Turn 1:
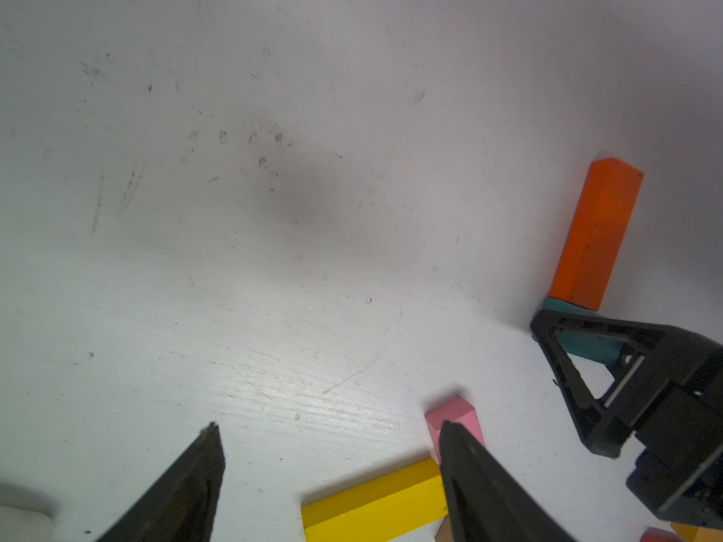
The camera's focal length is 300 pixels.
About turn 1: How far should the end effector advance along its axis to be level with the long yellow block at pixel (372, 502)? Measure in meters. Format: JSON {"result_m": 0.041}
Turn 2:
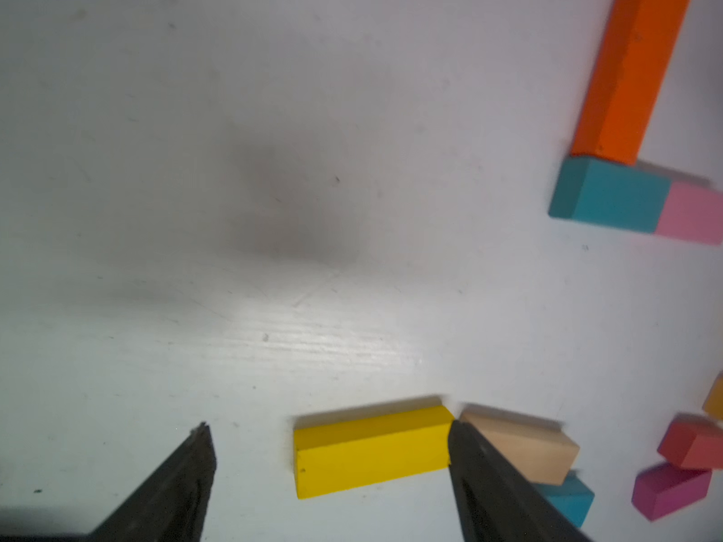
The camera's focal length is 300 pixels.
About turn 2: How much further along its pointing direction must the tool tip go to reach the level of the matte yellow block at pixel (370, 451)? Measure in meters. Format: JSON {"result_m": 0.041}
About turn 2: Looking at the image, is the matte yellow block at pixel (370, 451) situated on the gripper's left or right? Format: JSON {"result": "right"}
